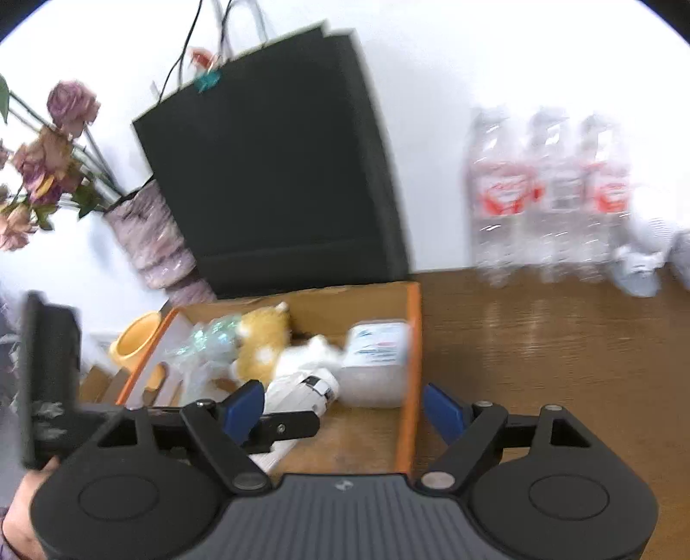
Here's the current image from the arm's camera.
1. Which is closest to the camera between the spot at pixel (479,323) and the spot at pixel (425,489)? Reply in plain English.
Looking at the spot at pixel (479,323) and the spot at pixel (425,489), what sits nearer the lens is the spot at pixel (425,489).
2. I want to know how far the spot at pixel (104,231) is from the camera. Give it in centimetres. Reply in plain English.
In this image, the depth of the spot at pixel (104,231) is roughly 55.2 cm.
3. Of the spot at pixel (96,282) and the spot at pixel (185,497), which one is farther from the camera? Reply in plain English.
In terms of distance to the camera, between the spot at pixel (185,497) and the spot at pixel (96,282) the larger belongs to the spot at pixel (96,282).
